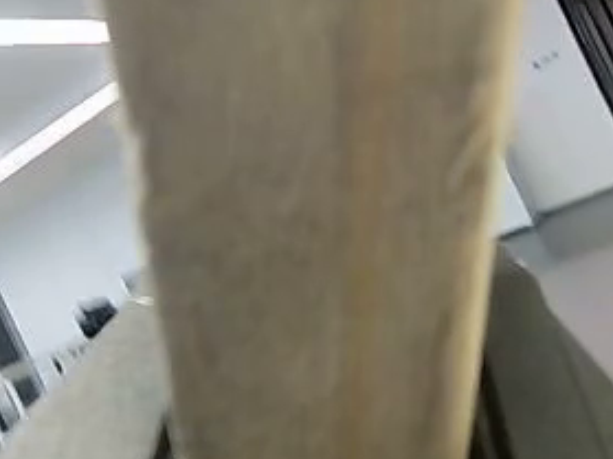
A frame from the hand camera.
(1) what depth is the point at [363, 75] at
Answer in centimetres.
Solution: 4.4 centimetres
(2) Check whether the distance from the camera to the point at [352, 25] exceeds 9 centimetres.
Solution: no
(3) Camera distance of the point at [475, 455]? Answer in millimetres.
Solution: 60 millimetres
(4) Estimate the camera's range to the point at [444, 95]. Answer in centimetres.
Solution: 4.5 centimetres
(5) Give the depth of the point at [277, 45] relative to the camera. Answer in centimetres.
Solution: 4.3 centimetres
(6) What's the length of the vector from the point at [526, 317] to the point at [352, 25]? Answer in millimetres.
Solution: 39 millimetres
